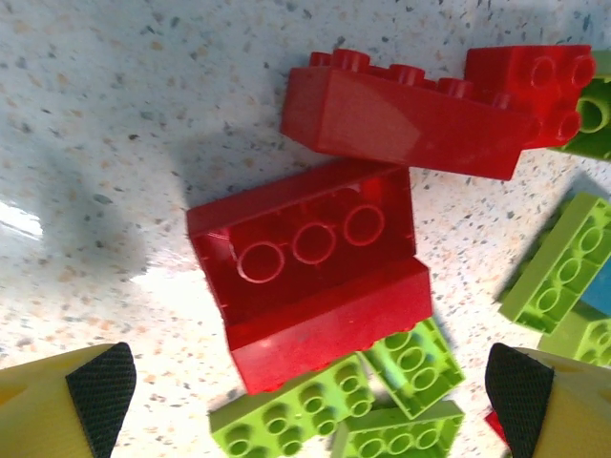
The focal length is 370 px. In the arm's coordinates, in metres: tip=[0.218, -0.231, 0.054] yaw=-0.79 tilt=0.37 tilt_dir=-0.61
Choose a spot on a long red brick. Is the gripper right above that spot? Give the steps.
Long red brick: at (401, 119)
Where the gripper would land: (293, 332)
Error right in the picture ≈ 0.028 m
Error up in the picture ≈ 0.057 m
Picture right, in the arm's axes = (cos(yaw), sin(yaw)) = (cos(-0.79), sin(-0.79)) = (0.704, -0.710)
Picture up, in the arm's axes = (-sin(yaw), cos(yaw)) = (0.710, 0.704)
Move = error right × picture right + error up × picture up = 0.028 × (0.704, -0.710) + 0.057 × (0.710, 0.704) = (0.060, 0.020) m
New position = tip + move = (0.218, -0.231) + (0.060, 0.020) = (0.278, -0.211) m
Distance to move = √(0.060² + 0.020²) = 0.063 m
Lined up (within 0.02 m)? 0.063 ≥ 0.02, so no
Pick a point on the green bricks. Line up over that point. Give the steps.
Green bricks: at (405, 358)
Where the gripper would land: (293, 332)
Error right in the picture ≈ 0.056 m
Error up in the picture ≈ -0.047 m
Picture right, in the arm's axes = (cos(yaw), sin(yaw)) = (cos(-0.79), sin(-0.79)) = (0.704, -0.710)
Picture up, in the arm's axes = (-sin(yaw), cos(yaw)) = (0.710, 0.704)
Move = error right × picture right + error up × picture up = 0.056 × (0.704, -0.710) + (-0.047) × (0.710, 0.704) = (0.006, -0.073) m
New position = tip + move = (0.218, -0.231) + (0.006, -0.073) = (0.224, -0.304) m
Distance to move = √(0.006² + (-0.073)²) = 0.073 m
Lined up to begin with (within 0.02 m)? 0.073 ≥ 0.02, so no
